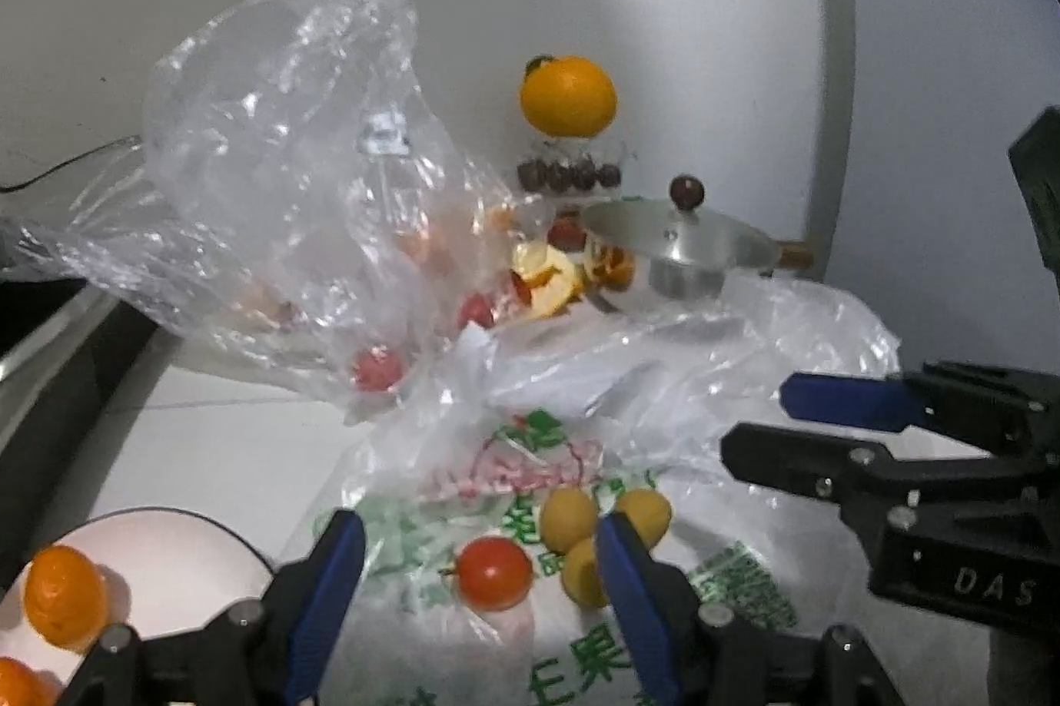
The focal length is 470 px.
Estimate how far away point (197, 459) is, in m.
0.239
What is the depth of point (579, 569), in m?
0.161
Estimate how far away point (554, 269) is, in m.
0.339
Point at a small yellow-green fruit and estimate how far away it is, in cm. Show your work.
Position in the image: (566, 515)
Edges: (552, 550), (582, 491)
Span in pixels = √((582 − 552)² + (550 − 491)²) = 66 px
Real span ≈ 2.6 cm
Depth = focal length × real span / span in pixels = 470 × 2.6 / 66 = 18.5 cm
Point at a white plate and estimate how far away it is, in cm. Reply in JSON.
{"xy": [174, 567], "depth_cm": 16.1}
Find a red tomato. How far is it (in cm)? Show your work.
Position in the image: (494, 574)
Edges: (456, 573), (533, 573)
Span in pixels = 533 − 456 = 77 px
Real span ≈ 2.8 cm
Depth = focal length × real span / span in pixels = 470 × 2.8 / 77 = 17.1 cm
